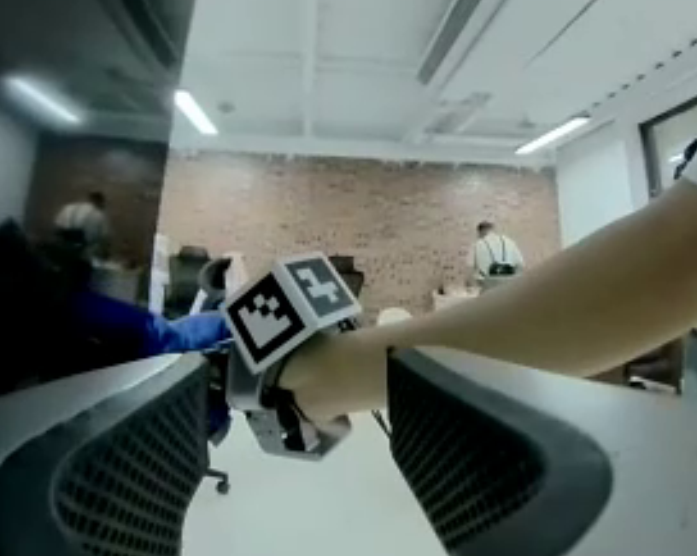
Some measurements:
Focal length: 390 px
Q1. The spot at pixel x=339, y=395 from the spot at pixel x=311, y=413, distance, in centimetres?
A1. 4.2 centimeters

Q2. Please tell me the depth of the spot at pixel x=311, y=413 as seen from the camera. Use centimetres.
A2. 34.2 centimeters

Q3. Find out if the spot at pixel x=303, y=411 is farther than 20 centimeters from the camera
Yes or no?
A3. yes

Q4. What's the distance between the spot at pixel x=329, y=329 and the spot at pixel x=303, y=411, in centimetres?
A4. 7.7 centimeters

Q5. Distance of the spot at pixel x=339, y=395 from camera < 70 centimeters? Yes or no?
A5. yes

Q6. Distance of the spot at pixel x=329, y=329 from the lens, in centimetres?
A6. 33.0 centimeters

